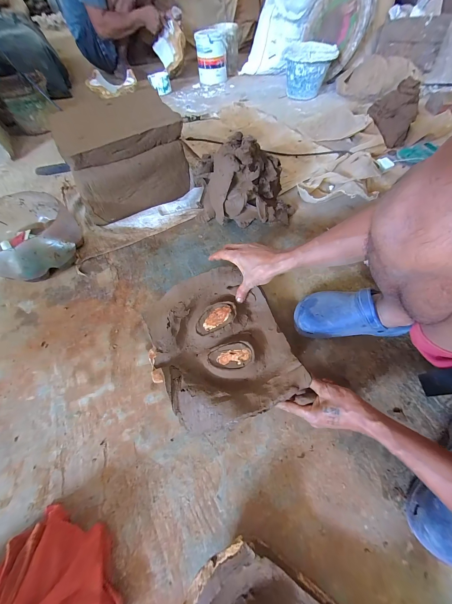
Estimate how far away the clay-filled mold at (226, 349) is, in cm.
44.8
